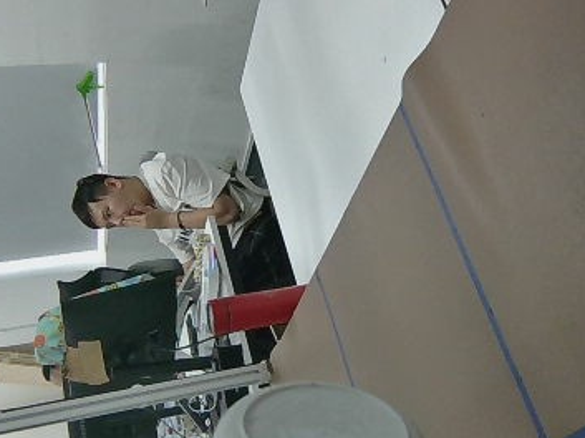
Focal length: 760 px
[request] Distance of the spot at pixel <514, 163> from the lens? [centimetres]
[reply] 66.4 cm.
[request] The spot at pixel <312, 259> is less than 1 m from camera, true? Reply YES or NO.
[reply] NO.
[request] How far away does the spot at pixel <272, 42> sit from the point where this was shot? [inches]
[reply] 62.1 in.
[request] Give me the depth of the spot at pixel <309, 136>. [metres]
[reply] 1.445 m.
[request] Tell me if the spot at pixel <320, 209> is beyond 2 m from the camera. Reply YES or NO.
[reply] NO.
